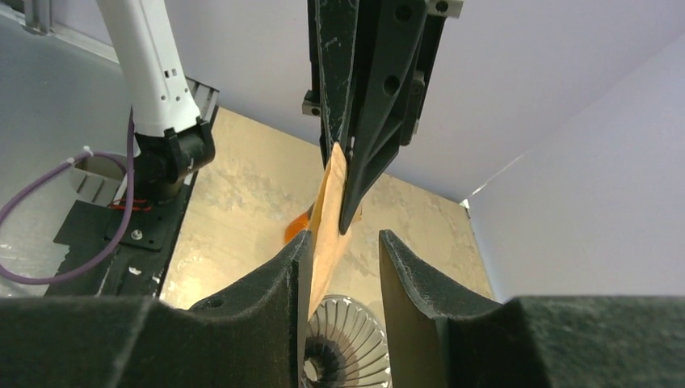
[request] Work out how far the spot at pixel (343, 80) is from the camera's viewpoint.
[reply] About 17.8 cm
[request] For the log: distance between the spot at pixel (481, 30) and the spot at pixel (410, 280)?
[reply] About 71.0 cm
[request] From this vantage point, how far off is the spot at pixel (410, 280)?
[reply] About 8.9 cm
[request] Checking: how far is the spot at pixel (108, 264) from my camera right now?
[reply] About 43.7 cm
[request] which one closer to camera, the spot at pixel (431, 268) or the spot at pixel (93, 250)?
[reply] The spot at pixel (431, 268)
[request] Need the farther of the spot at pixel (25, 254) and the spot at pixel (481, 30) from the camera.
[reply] The spot at pixel (481, 30)
